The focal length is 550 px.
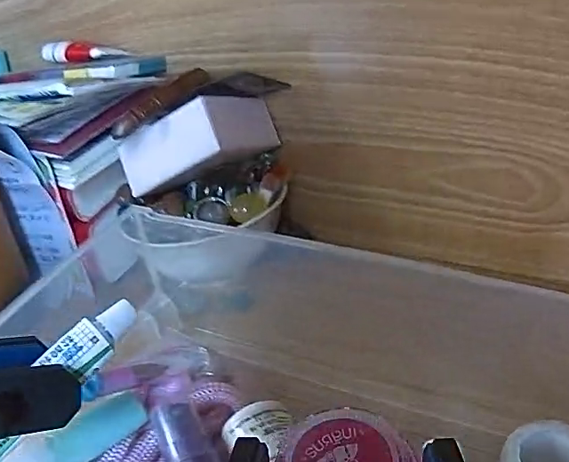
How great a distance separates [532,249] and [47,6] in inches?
16.04

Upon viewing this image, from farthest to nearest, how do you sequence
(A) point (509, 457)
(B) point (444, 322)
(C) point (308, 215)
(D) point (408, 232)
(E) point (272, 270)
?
(C) point (308, 215)
(D) point (408, 232)
(E) point (272, 270)
(B) point (444, 322)
(A) point (509, 457)

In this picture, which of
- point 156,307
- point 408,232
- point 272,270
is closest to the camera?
point 272,270

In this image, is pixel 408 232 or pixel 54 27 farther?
pixel 54 27

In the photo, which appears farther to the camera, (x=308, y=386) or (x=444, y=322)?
(x=308, y=386)

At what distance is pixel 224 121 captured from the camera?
1.007 feet

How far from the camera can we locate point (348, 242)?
0.37 metres

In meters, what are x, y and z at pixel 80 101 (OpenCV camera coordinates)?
(-0.120, -0.079, 0.303)

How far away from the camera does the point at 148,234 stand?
0.29 m

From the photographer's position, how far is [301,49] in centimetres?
32.3

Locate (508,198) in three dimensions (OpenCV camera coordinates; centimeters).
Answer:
(13.0, -2.2, 30.5)

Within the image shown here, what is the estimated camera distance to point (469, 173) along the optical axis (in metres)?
0.31

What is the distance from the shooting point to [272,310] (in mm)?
272

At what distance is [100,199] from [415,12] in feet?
0.73

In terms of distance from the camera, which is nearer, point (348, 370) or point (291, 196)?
point (348, 370)

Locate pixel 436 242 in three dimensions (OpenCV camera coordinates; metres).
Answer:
(0.096, 0.006, 0.341)

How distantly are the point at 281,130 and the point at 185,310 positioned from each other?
0.432 feet

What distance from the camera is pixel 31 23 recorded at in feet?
1.35

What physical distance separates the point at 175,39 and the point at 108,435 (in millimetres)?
265

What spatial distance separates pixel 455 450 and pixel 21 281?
0.31 metres

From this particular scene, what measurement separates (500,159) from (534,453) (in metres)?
0.17

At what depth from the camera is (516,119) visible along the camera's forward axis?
28.1 centimetres

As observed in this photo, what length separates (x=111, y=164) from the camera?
1.117 feet
